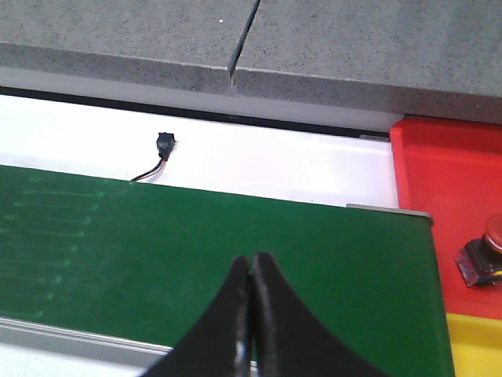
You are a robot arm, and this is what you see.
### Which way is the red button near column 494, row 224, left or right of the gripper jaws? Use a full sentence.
Measured against the claw, the red button near column 494, row 224 lies right.

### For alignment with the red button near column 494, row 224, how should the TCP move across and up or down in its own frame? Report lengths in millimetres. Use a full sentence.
Aligning the claw with the red button near column 494, row 224 in the gripper's frame takes 212 mm to the right and 87 mm down.

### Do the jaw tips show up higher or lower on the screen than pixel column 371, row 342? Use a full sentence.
The jaw tips are higher in the photo.

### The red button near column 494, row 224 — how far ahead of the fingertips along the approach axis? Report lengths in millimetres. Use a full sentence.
The gripper's remaining advance to be level with the red button near column 494, row 224 is 212 mm.

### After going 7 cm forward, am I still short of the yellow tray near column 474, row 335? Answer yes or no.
Yes

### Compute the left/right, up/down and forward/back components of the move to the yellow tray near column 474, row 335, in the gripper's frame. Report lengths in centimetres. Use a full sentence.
The hand-frame displacement from the fingertips to the yellow tray near column 474, row 335 is 19.4 cm to the right, 17.7 cm down and 17.5 cm forward.

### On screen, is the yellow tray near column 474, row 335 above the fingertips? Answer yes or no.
No.

